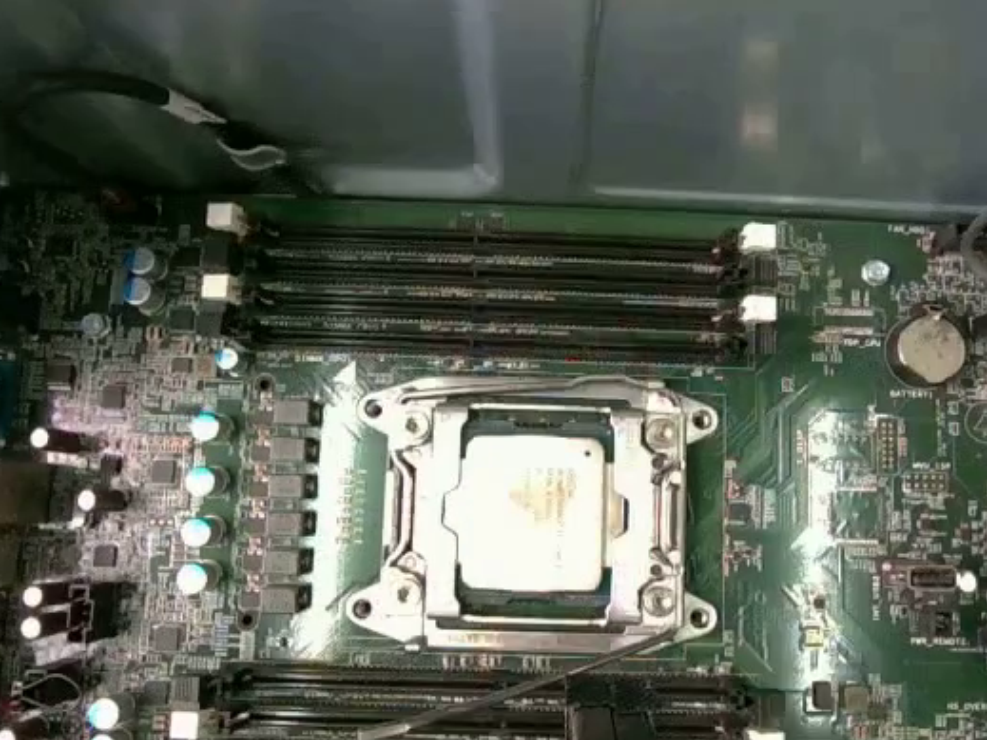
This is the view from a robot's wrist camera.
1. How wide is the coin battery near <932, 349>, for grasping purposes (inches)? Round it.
1in
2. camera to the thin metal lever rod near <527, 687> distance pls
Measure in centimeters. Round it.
21cm
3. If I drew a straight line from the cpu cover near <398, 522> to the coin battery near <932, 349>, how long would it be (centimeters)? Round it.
16cm
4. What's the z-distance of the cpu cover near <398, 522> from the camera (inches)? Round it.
8in
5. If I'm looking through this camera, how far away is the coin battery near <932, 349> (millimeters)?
217mm
